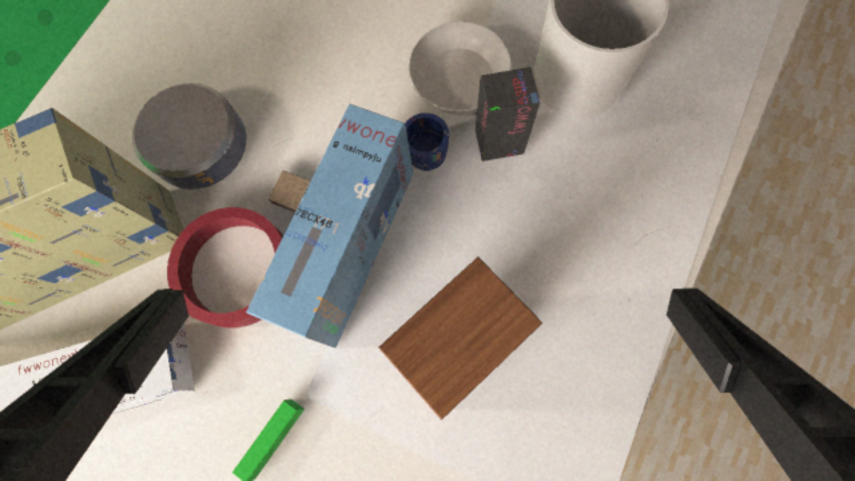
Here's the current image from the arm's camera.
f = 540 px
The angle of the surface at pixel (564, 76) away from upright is 1°.
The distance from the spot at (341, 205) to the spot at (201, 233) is 15.0 cm.
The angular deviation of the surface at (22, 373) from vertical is 90°.
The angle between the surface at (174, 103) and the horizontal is 0°.
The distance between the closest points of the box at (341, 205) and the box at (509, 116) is 5.8 cm.
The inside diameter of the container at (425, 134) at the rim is 3.0 cm.
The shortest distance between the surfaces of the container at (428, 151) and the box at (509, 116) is 2.5 cm.
